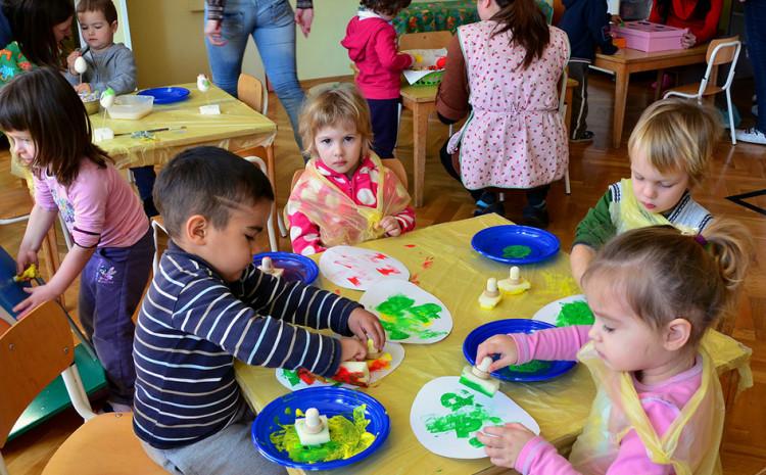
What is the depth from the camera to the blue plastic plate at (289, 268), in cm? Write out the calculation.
Edges: (253, 256), (319, 274)
Actual span parallel to the image plane ≈ 17.2 cm
Span in the image = √((319 − 253)² + (274 − 256)²) = 68 px
Focal length ≈ 700 px
Distance from the camera = focal length × actual span ÷ span in the image = 700 × 17.2 ÷ 68 = 177.1 cm
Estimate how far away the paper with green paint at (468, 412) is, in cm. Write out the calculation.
Edges: (418, 391), (538, 433)
Actual span parallel to the image plane ≈ 22.2 cm
Span in the image = √((538 − 418)² + (433 − 391)²) = 127 px
Distance from the camera = focal length × actual span ÷ span in the image = 700 × 22.2 ÷ 127 = 122.4 cm
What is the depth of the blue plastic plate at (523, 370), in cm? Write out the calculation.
Edges: (468, 362), (574, 362)
Actual span parallel to the image plane ≈ 21.5 cm
Span in the image = 574 − 468 = 106 px
Distance from the camera = focal length × actual span ÷ span in the image = 700 × 21.5 ÷ 106 = 142.0 cm
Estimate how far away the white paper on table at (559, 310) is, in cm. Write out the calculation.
Edges: (532, 318), (592, 314)
Actual span parallel to the image plane ≈ 13.4 cm
Span in the image = √((592 − 532)² + (318 − 314)²) = 60 px
Distance from the camera = focal length × actual span ÷ span in the image = 700 × 13.4 ÷ 60 = 156.3 cm
